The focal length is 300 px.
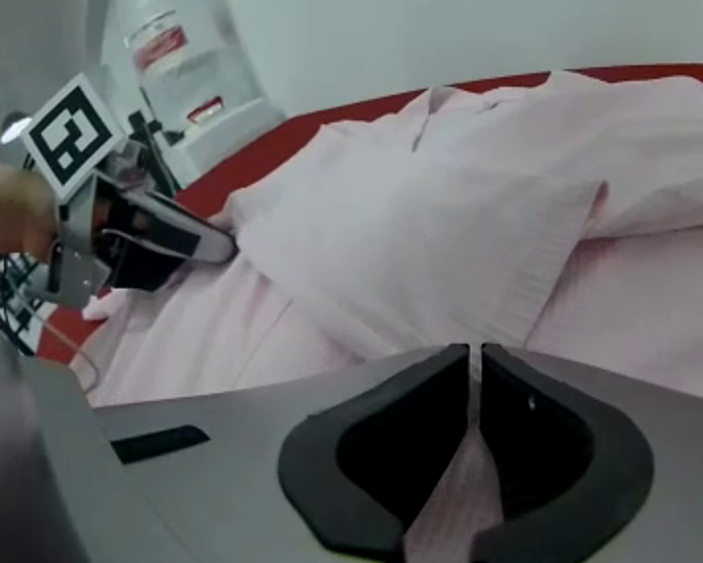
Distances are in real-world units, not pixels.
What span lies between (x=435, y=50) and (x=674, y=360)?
0.566m

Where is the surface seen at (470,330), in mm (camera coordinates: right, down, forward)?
(48, 22, 121)

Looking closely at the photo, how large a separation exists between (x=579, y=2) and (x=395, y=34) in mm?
338

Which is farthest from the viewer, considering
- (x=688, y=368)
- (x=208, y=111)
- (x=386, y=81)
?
(x=208, y=111)

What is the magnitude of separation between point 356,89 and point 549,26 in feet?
1.448

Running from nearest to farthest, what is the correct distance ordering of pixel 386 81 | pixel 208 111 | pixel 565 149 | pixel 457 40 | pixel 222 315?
pixel 565 149 → pixel 222 315 → pixel 457 40 → pixel 386 81 → pixel 208 111

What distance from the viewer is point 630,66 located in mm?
212

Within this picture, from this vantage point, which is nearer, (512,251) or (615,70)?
(512,251)

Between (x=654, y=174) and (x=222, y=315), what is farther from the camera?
(x=222, y=315)

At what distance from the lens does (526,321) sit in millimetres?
105

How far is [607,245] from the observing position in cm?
9.9

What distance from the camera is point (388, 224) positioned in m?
0.199

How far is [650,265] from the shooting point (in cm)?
8.1

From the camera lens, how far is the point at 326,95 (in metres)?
0.675

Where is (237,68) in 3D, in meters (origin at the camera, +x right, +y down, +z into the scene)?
(-0.370, -0.564, 0.752)

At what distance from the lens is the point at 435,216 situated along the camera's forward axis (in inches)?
7.02

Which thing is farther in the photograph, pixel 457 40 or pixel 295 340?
pixel 457 40

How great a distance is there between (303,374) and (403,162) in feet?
0.644

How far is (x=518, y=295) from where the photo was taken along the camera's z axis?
0.114 m

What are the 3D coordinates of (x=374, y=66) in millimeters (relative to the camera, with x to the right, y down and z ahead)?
(16, -434, 526)

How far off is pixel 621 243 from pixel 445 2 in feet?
1.648

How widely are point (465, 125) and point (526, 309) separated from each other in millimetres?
253

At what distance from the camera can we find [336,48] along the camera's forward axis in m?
0.551
